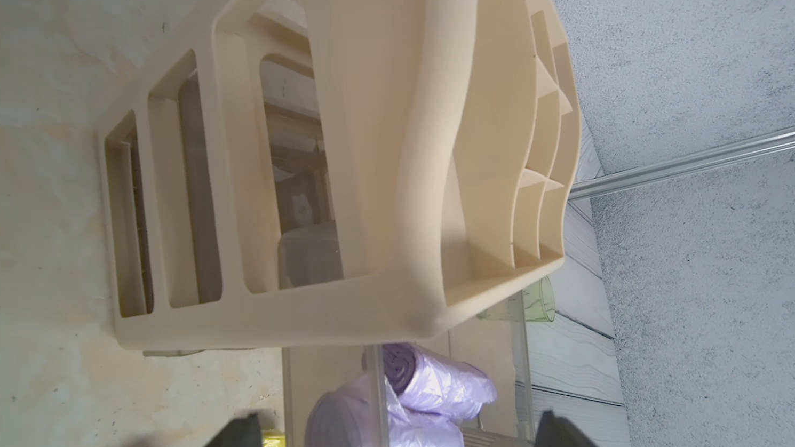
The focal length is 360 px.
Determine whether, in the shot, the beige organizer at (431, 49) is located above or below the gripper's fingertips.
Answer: above
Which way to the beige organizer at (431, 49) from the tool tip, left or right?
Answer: right
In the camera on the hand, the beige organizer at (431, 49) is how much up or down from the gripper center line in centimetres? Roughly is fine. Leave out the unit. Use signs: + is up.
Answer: +8
